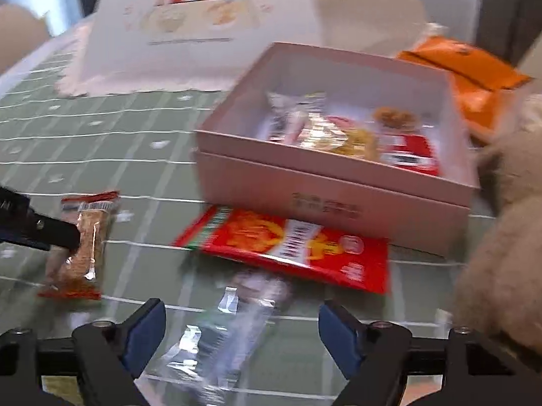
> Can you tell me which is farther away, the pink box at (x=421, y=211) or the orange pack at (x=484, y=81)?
orange pack
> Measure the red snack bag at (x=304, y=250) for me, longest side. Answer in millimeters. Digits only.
141
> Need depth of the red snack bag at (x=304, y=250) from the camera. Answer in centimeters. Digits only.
23.7
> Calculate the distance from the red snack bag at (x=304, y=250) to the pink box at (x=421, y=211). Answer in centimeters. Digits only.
8.3
